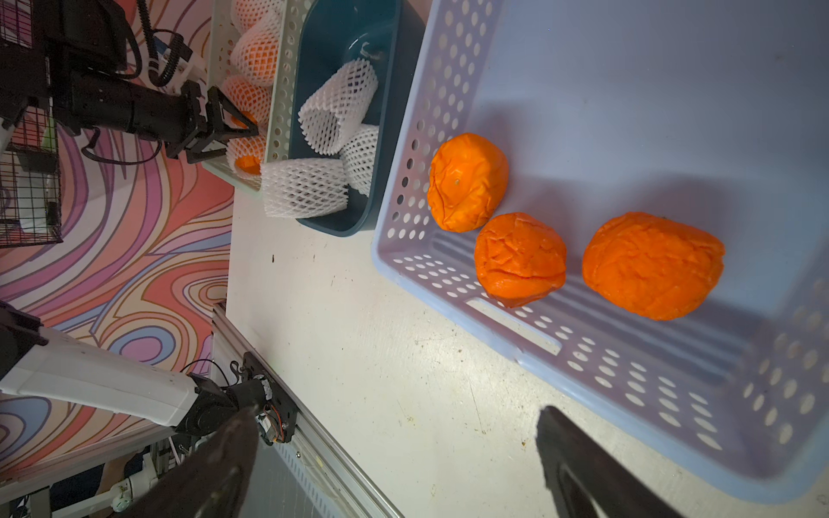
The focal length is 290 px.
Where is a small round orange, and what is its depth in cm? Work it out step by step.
Position in the image: (519, 249)
Edges: (477, 274), (561, 240)
Apparent span = sqrt((561 - 477)^2 + (274 - 240)^2) = 91 px
Actual span: about 6.3 cm
Distance from the camera = focal length * actual span / apparent span = 290 * 6.3 / 91 = 20.1 cm
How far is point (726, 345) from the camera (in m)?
0.18
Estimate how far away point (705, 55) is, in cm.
18.2
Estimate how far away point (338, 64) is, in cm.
39.6
